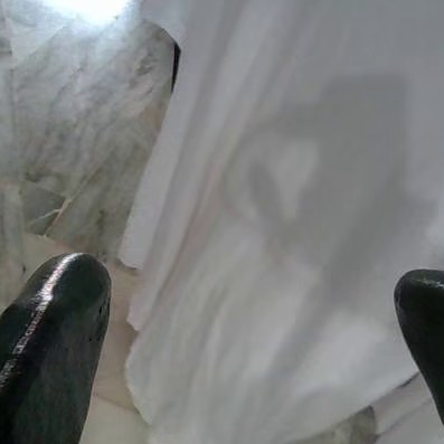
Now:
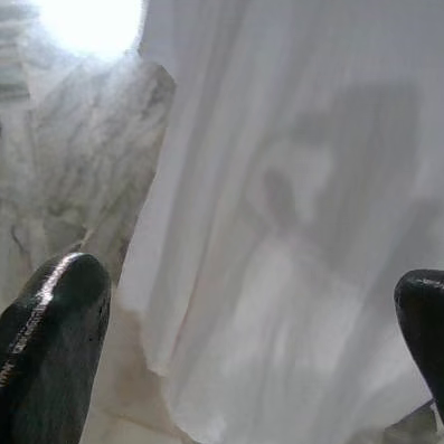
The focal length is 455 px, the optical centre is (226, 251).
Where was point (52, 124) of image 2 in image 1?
[33, 86]
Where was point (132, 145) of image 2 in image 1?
[117, 115]
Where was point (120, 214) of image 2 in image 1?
[100, 184]
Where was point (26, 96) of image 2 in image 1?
[7, 54]
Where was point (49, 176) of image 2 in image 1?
[28, 139]
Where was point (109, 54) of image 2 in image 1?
[98, 17]
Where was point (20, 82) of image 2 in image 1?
[2, 38]
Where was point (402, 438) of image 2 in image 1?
[369, 427]
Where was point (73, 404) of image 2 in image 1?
on the gripper
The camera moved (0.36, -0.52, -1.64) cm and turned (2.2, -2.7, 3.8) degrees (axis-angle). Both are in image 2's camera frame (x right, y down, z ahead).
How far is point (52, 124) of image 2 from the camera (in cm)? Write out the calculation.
Same point in image 1: (33, 86)
Lens distortion: small
Corrected for the turn = (33, 86) rotated by (-2.2, 2.7, -3.8) degrees = (50, 120)
Disparity in y = 120 - 124 = -4 px, too small to triangulate
Depth ≈ 103.8 cm
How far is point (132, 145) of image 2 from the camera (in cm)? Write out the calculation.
Same point in image 1: (117, 115)
Lens distortion: small
Corrected for the turn = (117, 115) rotated by (-2.2, 2.7, -3.8) degrees = (132, 142)
Disparity in y = 142 - 145 = -3 px, too small to triangulate
Depth ≈ 102.7 cm
